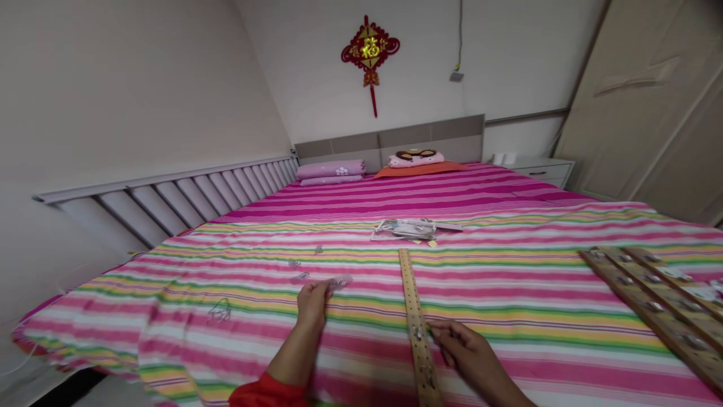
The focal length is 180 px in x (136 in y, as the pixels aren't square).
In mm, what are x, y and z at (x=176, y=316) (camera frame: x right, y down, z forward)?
(-475, 396, 475)

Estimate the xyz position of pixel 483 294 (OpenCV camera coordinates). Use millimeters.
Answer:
(304, 276, 413)

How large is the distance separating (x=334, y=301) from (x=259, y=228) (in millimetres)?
700

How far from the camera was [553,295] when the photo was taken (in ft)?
1.281

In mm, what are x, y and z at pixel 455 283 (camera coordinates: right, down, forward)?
(261, 264, 454)

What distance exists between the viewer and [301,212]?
110.8 centimetres

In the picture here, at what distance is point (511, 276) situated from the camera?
450 millimetres

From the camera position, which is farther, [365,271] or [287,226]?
[287,226]

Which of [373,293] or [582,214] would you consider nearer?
[373,293]

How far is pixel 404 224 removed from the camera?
27.55 inches

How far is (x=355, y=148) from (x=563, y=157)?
87.29 inches

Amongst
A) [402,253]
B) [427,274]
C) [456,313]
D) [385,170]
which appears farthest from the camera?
[385,170]

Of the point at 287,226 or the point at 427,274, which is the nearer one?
the point at 427,274

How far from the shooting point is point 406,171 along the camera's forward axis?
161.6 centimetres

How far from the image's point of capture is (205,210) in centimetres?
123.0

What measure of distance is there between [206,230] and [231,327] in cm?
83.7

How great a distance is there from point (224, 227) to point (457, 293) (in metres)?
1.161

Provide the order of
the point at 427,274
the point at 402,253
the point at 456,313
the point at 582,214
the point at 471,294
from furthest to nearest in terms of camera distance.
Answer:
1. the point at 582,214
2. the point at 402,253
3. the point at 427,274
4. the point at 471,294
5. the point at 456,313

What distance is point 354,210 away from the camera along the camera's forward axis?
1.014 m

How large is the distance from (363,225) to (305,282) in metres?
0.398

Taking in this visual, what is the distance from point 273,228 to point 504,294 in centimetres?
92.6

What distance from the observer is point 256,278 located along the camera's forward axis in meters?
0.579

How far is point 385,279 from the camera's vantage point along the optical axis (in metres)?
0.490
